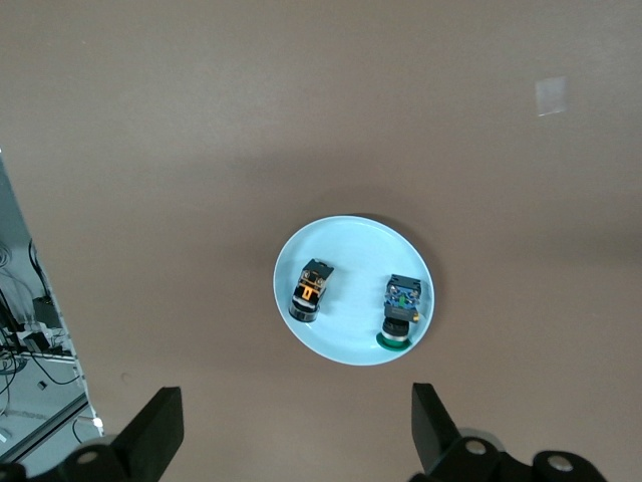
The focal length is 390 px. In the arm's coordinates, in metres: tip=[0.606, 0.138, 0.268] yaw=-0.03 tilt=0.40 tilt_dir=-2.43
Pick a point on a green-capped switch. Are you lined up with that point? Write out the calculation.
Green-capped switch: pixel (400, 310)
Where the gripper would land: (390, 216)
Offset right in the image ~ 0.020 m
Offset up in the image ~ -0.094 m
Image right, in the arm's axes = (cos(yaw), sin(yaw)) = (cos(-0.03), sin(-0.03)) = (1.000, -0.030)
Image up, in the arm's axes = (-sin(yaw), cos(yaw)) = (0.030, 1.000)
Move = offset right * image right + offset up * image up = 0.020 * (1.000, -0.030) + (-0.094) * (0.030, 1.000) = (0.017, -0.095) m
New position = tip + move = (0.606, 0.138) + (0.017, -0.095) = (0.623, 0.043) m
Distance to move = sqrt(0.017**2 + (-0.095)**2) = 0.097 m
Lined up (within 0.02 m)? 0.097 >= 0.02, so no
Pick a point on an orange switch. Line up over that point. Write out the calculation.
Orange switch: pixel (309, 290)
Where the gripper would land: (390, 216)
Offset right in the image ~ -0.081 m
Offset up in the image ~ -0.080 m
Image right, in the arm's axes = (cos(yaw), sin(yaw)) = (cos(-0.03), sin(-0.03)) = (1.000, -0.030)
Image up, in the arm's axes = (-sin(yaw), cos(yaw)) = (0.030, 1.000)
Move = offset right * image right + offset up * image up = -0.081 * (1.000, -0.030) + (-0.080) * (0.030, 1.000) = (-0.083, -0.078) m
New position = tip + move = (0.606, 0.138) + (-0.083, -0.078) = (0.523, 0.060) m
Distance to move = sqrt((-0.083)**2 + (-0.078)**2) = 0.114 m
Lined up before moving (within 0.02 m)? 0.114 >= 0.02, so no
